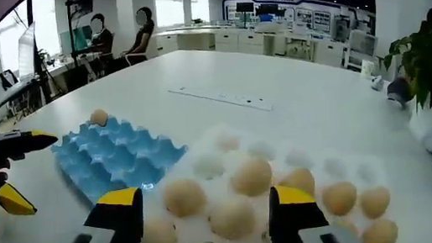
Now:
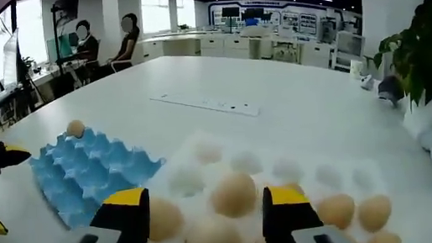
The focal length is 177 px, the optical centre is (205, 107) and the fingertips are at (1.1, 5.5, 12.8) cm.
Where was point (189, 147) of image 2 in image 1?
[209, 137]
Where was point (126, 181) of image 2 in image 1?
[151, 165]
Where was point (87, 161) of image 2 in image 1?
[113, 147]
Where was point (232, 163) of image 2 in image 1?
[249, 151]
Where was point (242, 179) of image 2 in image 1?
[258, 165]
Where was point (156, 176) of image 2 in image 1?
[180, 161]
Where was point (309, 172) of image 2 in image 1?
[318, 163]
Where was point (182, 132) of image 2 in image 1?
[201, 123]
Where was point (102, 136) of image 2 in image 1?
[127, 125]
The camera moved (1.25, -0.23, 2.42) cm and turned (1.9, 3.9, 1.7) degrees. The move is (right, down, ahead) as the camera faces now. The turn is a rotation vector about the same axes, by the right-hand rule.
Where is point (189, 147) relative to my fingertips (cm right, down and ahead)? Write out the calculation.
In image 1: (209, 137)
Lens distortion: small
With the camera's turn undone = (209, 137) rotated by (-1.9, -3.9, -1.7) degrees = (198, 143)
Disparity in x = 198 - 189 = 9 px, too small to triangulate
Depth by eye: about 23.4 cm
Right of the camera: about -2.2 cm
Down from the camera: about 5.5 cm
From the fingertips = (right, down, depth) - fingertips = (-2.2, 5.5, 23.4) - (1.1, 5.5, 12.8) = (-3.3, 0.0, 10.6) cm
Would the fingertips close on that exact spot? no
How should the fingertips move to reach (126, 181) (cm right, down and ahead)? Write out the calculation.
In image 1: (151, 165)
Lens distortion: too large to triangulate
Depth by eye: about 18.5 cm
Right of the camera: about -9.6 cm
Down from the camera: about 8.9 cm
From the fingertips = (right, down, depth) - fingertips = (-9.6, 8.9, 18.5) - (1.1, 5.5, 12.8) = (-10.7, 3.4, 5.7) cm
Would the fingertips close on that exact spot? no
